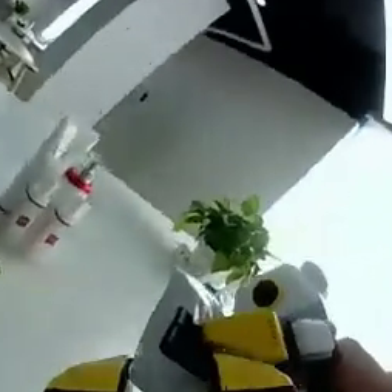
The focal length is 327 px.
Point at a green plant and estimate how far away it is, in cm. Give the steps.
Location: (230, 232)
Edge pixels: (218, 200), (227, 283)
Size in pixels = √((227 - 218)² + (283 - 200)²) = 83 px
Physical size ≈ 31.4 cm
Depth = focal length × physical size / size in pixels = 327 × 31.4 / 83 = 123.7 cm
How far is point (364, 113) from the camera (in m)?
2.508
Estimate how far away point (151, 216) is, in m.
1.472
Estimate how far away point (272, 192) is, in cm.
266.9
